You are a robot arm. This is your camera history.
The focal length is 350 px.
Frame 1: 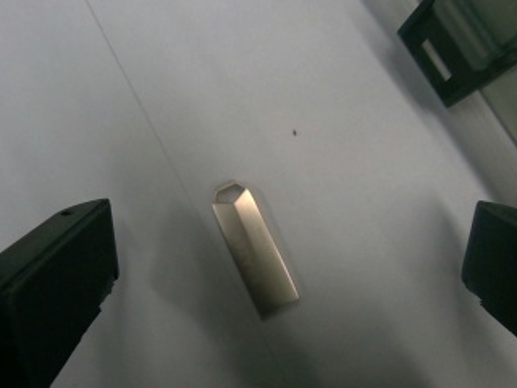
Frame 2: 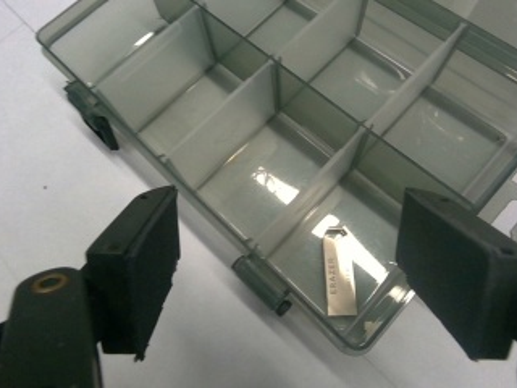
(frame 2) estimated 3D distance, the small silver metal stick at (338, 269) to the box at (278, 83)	8.7 cm
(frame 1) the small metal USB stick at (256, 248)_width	1.2 cm
